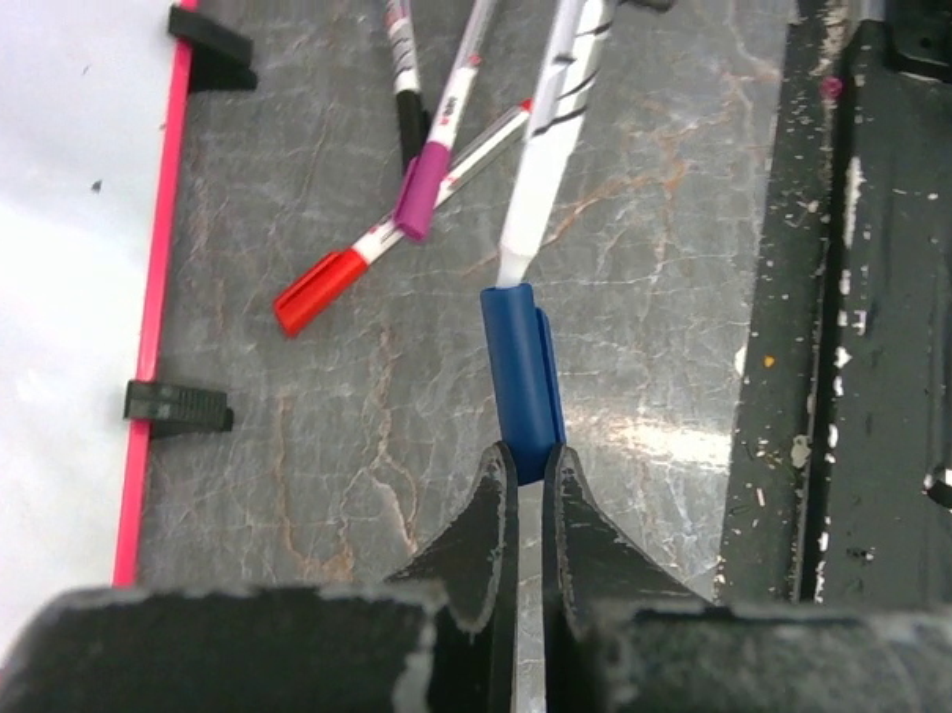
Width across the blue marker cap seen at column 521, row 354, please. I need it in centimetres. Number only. 1.3
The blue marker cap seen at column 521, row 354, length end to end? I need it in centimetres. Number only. 4.0
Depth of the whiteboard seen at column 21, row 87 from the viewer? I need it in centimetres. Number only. 22.3
